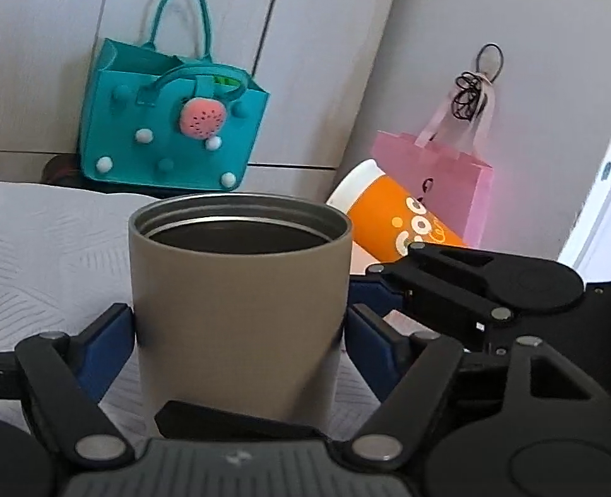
Input: Identify whichever of the teal bag at (166, 121) and the tan metal cup at (240, 304) lies farther from the camera. Reply in plain English.
Output: The teal bag is more distant.
Input: Pixel (355, 137) and pixel (430, 50): which is further from the camera? Reply in plain English.
Output: I think pixel (355, 137).
Input: Figure out whether the pink bag at (438, 177) or pixel (406, 396) is nearer the camera. Reply in plain English.
Output: That's pixel (406, 396).
Input: Quick check: how far is the teal bag at (166, 121) from pixel (406, 396) in metres? Reply in plain English.
Output: About 0.688 m apart.
